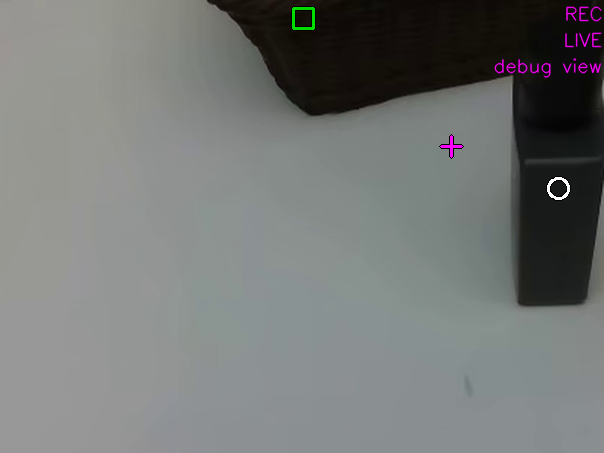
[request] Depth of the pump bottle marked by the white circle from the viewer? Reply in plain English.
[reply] I'd say 35.8 centimeters.
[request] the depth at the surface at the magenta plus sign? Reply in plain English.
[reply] Estimated at 49.7 centimeters.
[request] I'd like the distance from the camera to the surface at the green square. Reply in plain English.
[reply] 45.5 centimeters or so.
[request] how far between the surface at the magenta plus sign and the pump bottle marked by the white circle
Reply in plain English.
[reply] Somewhere around 14.4 centimeters.
